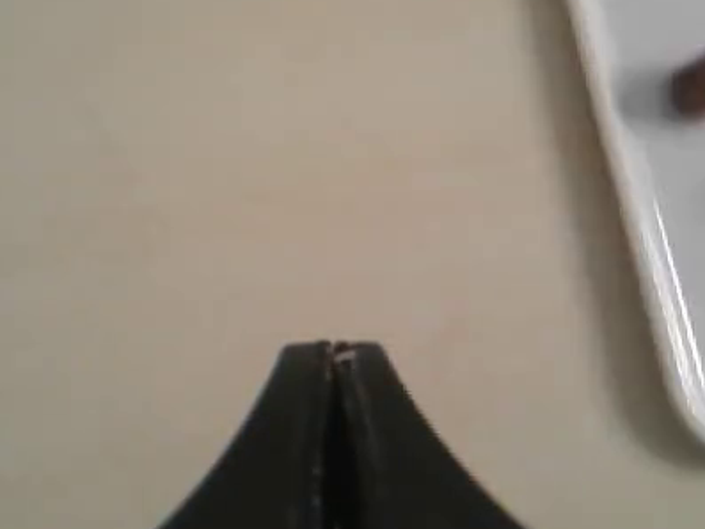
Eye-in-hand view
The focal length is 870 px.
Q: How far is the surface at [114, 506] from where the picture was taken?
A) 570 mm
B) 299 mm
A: B) 299 mm
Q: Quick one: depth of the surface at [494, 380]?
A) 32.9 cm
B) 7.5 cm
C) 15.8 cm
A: A) 32.9 cm
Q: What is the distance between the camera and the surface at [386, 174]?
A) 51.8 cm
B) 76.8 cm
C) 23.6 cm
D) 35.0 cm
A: D) 35.0 cm
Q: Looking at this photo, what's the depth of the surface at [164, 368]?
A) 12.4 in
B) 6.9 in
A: A) 12.4 in
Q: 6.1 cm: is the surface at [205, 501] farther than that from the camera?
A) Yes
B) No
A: A) Yes
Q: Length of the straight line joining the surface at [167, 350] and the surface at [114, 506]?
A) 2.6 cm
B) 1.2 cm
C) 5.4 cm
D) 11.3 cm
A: C) 5.4 cm
